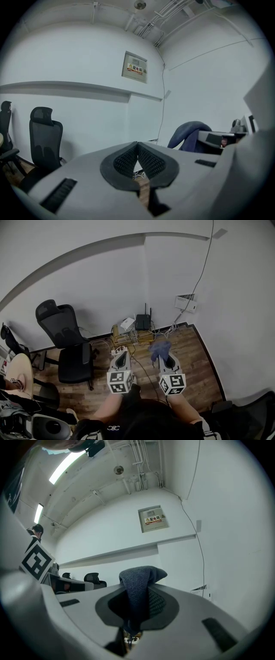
[INFO] camera depth of point (85,547) (feet): 4.1
[INFO] camera depth of the dark blue knit cloth located at (140,576) (feet): 0.3
[INFO] camera depth of point (84,535) (feet): 4.5
[INFO] camera depth of point (194,563) (feet): 2.5
[INFO] camera depth of point (146,507) (feet): 3.8
[INFO] camera depth of point (112,509) (feet): 4.5
